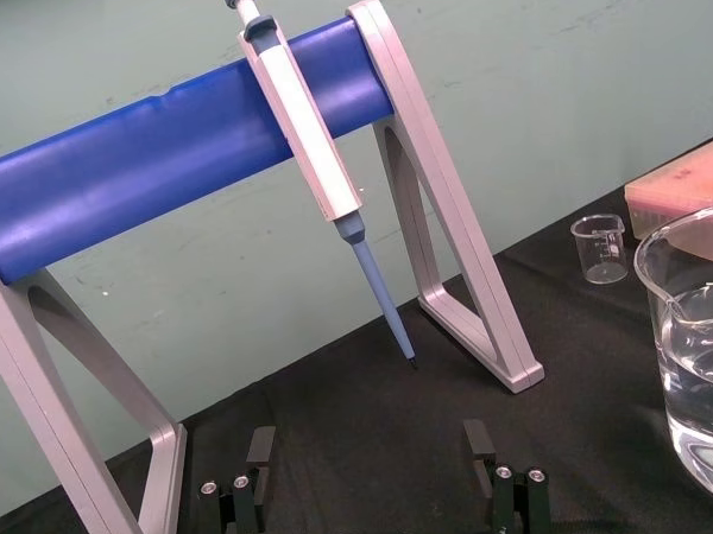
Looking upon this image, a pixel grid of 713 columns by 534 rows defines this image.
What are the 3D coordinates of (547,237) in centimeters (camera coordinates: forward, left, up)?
(44.7, -18.1, 2.8)

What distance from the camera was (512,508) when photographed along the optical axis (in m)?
0.130

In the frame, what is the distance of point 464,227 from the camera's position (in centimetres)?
29.4

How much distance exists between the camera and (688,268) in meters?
0.201

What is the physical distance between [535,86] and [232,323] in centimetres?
59.8

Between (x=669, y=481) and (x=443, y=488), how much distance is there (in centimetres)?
11.1

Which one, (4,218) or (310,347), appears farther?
(310,347)

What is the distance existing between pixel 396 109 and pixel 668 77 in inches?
30.60

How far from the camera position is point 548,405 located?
0.290 metres

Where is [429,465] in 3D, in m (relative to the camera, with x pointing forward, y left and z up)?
(0.285, -0.044, -0.120)

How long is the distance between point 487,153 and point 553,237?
34.2 cm

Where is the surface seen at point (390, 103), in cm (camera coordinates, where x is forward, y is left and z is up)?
(29.0, -2.1, 10.1)

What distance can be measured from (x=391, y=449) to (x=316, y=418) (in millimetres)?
78

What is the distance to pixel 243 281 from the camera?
690 millimetres

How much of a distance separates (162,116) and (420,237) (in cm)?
20.8

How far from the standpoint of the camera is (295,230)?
27.12 inches

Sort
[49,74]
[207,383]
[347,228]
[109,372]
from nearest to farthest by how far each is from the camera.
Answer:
[347,228] → [109,372] → [49,74] → [207,383]

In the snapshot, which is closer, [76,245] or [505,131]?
[76,245]

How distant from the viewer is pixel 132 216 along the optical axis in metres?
0.279

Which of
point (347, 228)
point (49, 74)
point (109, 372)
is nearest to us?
point (347, 228)

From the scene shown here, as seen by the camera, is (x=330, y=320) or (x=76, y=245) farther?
(x=330, y=320)

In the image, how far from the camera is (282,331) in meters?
0.732

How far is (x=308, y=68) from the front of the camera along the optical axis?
281mm
